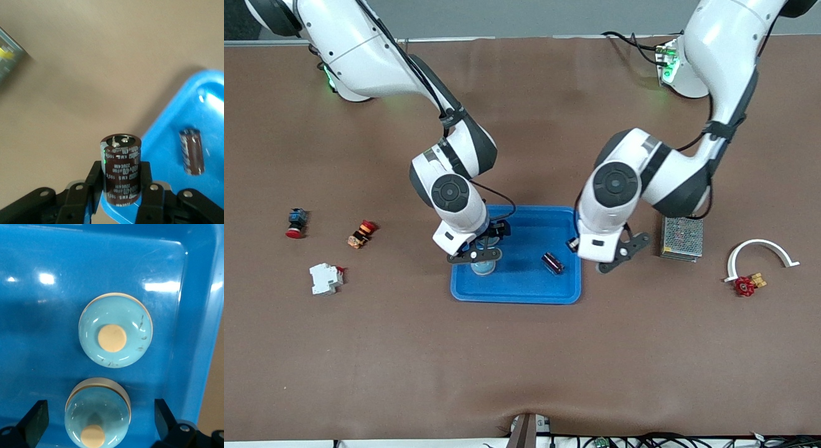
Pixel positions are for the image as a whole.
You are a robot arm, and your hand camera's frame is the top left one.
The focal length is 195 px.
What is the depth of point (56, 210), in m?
0.106
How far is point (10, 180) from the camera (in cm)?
33.0
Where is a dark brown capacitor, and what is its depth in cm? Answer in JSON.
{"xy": [121, 170], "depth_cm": 13.2}
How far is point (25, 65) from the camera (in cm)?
28.9
